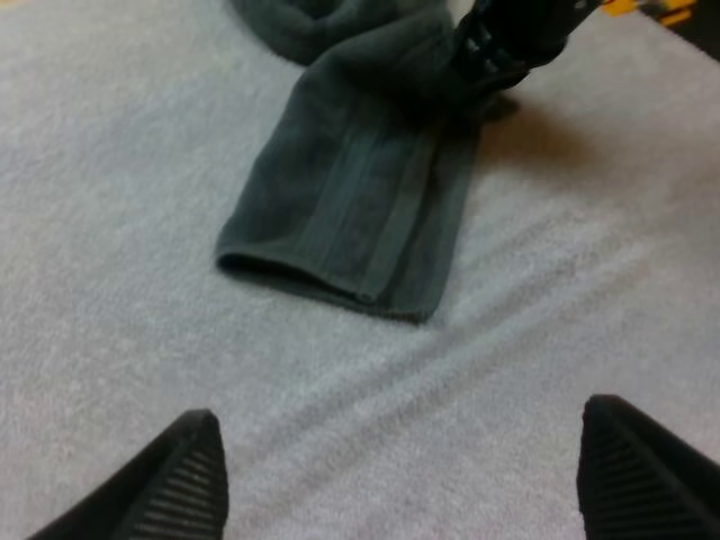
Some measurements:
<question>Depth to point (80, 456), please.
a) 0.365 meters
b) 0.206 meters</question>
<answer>a) 0.365 meters</answer>
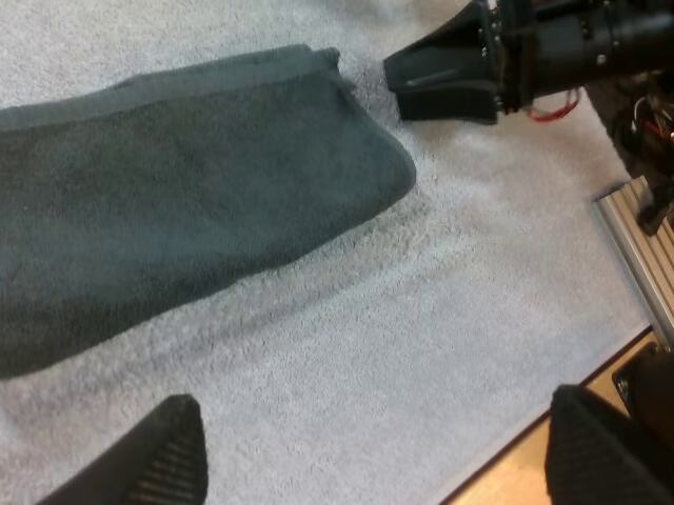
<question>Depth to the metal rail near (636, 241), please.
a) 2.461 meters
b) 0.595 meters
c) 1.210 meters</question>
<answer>b) 0.595 meters</answer>
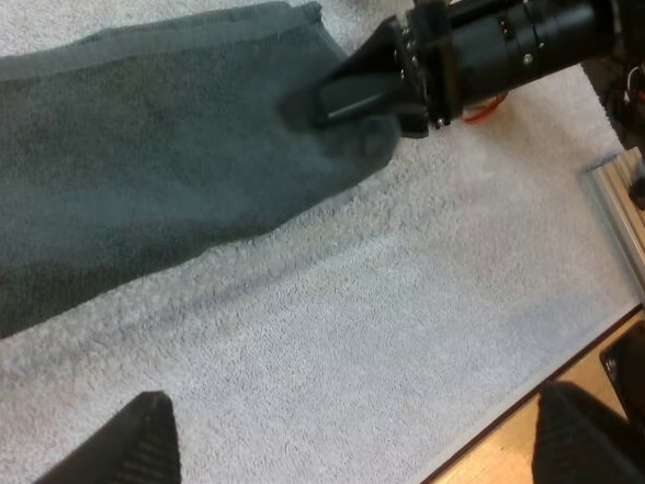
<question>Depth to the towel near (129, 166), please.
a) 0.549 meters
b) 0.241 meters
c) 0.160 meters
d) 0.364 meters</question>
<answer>d) 0.364 meters</answer>
